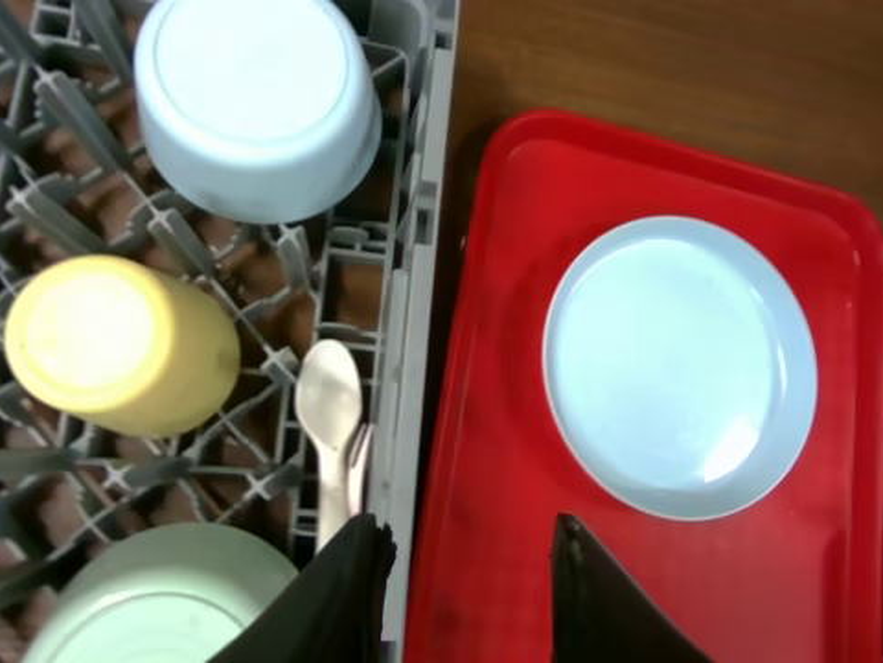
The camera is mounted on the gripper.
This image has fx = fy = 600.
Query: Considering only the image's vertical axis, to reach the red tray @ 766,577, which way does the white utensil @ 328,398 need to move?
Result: down
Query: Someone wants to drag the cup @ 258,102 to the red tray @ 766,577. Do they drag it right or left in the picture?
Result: right
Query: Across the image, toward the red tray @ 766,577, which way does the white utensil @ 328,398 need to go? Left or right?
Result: right
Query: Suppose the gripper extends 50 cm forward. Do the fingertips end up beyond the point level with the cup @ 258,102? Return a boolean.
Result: true
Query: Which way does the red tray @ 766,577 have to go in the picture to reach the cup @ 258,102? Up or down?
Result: up
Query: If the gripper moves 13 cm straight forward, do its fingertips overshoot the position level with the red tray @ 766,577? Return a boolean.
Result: false
